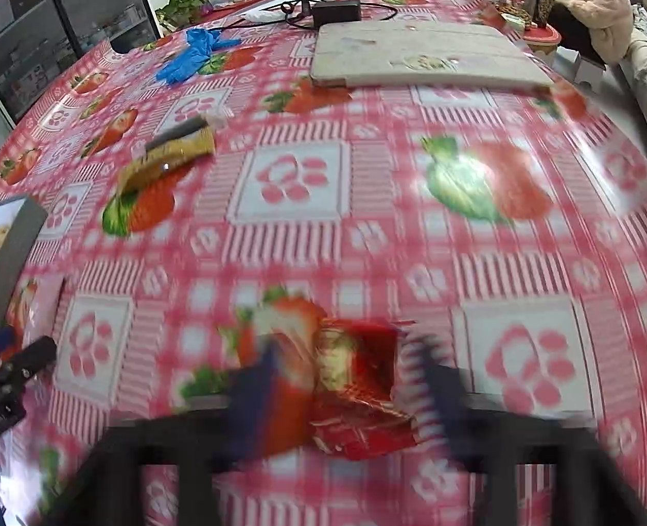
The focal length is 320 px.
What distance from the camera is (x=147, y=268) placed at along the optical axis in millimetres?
181

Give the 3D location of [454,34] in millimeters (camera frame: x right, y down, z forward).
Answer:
(155, -281, 291)

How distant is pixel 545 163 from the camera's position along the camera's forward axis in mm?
179

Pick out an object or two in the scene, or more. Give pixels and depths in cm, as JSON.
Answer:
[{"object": "crinkled red wrapper", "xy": [365, 397], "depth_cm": 11.3}, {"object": "grey board", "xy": [421, 54], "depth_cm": 26.0}]

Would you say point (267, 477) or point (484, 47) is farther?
point (484, 47)

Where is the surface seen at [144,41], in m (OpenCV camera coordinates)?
(-1.028, -1.215, 1.237)

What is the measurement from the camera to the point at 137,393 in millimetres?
140

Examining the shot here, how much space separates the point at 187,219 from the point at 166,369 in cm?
9.8

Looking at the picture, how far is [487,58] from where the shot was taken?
0.249m

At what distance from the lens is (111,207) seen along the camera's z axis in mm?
221

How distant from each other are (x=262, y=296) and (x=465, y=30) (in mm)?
406

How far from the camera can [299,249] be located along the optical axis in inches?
6.75

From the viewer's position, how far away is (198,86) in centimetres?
31.0

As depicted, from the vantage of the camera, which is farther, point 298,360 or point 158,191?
point 158,191

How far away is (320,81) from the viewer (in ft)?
0.830

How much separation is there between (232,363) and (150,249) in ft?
0.331

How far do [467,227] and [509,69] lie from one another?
0.216 metres

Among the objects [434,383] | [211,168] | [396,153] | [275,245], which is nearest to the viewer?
[434,383]
